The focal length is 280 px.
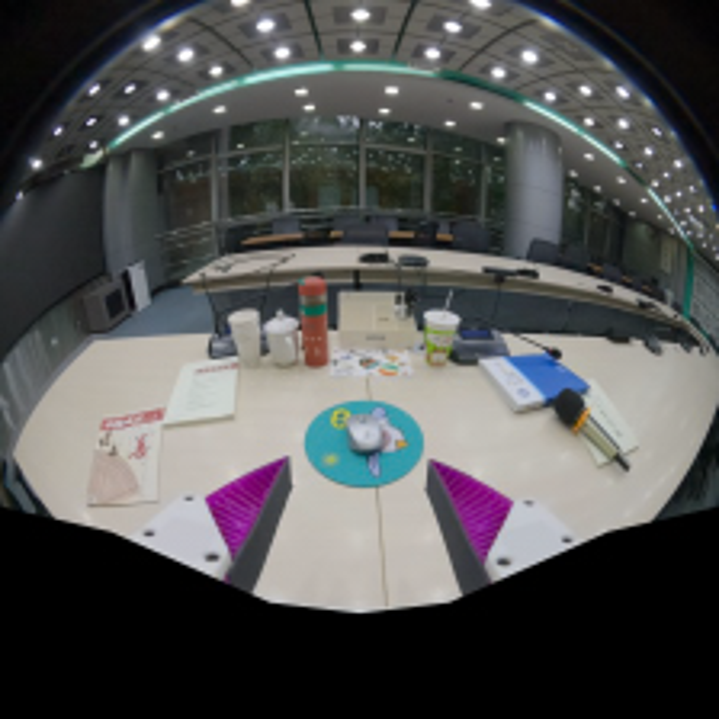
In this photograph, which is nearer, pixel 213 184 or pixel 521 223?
pixel 521 223

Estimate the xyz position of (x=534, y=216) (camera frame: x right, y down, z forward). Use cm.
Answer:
(255.6, -208.1, 311.5)

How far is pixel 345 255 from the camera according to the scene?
204.7 cm

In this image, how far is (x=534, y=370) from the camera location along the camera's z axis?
0.665 metres

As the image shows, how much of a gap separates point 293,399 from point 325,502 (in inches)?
10.53

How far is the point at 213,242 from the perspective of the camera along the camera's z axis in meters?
4.339

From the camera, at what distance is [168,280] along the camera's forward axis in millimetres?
4354

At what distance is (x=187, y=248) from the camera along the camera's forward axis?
13.987ft

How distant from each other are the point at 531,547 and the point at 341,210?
5.342 m

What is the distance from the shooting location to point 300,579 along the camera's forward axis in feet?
0.902

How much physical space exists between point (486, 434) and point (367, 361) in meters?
0.364

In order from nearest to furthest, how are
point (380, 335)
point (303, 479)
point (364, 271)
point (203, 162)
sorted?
point (303, 479)
point (380, 335)
point (364, 271)
point (203, 162)

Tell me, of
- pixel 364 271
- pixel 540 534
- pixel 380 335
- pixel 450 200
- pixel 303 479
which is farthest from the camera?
pixel 450 200

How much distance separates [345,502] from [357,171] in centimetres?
537.5

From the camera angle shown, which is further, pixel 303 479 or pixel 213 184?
pixel 213 184

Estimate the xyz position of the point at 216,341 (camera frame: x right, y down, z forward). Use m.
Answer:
(-0.437, -0.051, 0.778)

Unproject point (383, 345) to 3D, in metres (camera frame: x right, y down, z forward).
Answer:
(0.067, -0.039, 0.800)

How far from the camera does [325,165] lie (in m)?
4.200

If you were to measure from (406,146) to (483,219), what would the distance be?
7.140 feet

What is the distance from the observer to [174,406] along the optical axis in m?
0.546

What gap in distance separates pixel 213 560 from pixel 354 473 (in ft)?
1.312

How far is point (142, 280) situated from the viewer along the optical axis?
10.765ft

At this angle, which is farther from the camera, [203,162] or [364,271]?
[203,162]
